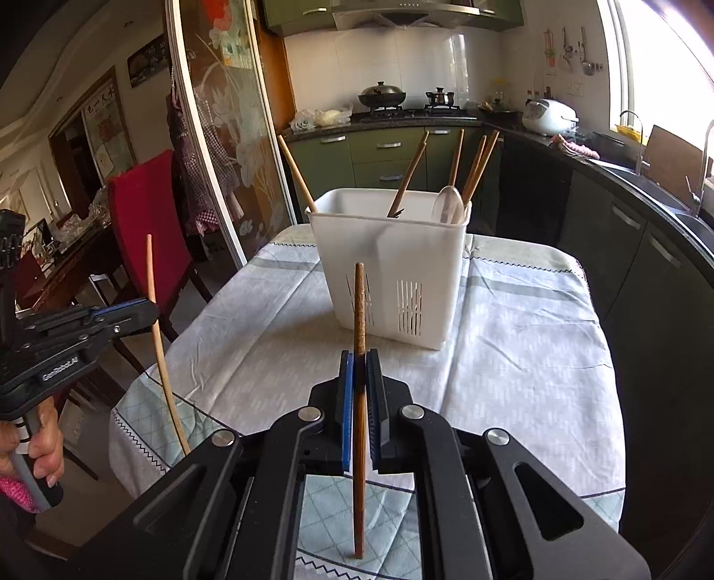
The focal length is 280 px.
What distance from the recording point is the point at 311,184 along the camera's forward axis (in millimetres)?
1697

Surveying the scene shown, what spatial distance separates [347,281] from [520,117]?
6.168 feet

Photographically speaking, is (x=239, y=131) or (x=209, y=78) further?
(x=239, y=131)

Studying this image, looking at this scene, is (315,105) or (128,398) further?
(315,105)

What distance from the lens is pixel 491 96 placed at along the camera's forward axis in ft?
5.108

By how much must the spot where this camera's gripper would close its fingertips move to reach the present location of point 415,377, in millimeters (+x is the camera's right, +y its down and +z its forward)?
(62, 50, 146)

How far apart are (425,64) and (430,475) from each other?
2.372 m

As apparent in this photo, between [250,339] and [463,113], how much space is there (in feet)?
6.644

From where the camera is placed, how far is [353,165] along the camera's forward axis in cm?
160.6

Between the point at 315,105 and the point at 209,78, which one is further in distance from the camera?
the point at 315,105

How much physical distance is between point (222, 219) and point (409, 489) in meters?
0.964

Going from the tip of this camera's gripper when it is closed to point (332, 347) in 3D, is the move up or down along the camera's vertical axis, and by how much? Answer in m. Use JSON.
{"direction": "down", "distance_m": 0.026}

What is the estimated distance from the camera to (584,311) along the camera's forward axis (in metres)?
0.288

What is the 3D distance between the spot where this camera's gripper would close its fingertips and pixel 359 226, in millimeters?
132

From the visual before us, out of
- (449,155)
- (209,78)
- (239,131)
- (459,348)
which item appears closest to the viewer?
(459,348)

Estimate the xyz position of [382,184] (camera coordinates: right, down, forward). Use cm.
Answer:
(18.1, -71.9, 169.2)

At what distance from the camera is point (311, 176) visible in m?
1.655

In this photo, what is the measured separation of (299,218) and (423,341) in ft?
5.608

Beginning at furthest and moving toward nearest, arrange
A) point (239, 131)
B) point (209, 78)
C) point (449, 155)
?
1. point (449, 155)
2. point (239, 131)
3. point (209, 78)

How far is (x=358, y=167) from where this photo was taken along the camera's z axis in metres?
1.618

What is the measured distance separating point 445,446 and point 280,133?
1.874m

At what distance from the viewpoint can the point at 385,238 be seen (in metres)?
0.220

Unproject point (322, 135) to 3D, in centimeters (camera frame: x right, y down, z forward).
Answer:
(-19.9, -97.6, 147.7)

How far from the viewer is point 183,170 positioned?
954 millimetres

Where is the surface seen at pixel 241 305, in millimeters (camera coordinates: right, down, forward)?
(-178, 17, 405)

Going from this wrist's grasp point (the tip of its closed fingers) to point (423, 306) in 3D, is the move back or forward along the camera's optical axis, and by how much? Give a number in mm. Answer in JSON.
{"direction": "forward", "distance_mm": 127}

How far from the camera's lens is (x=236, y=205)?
1.013 metres
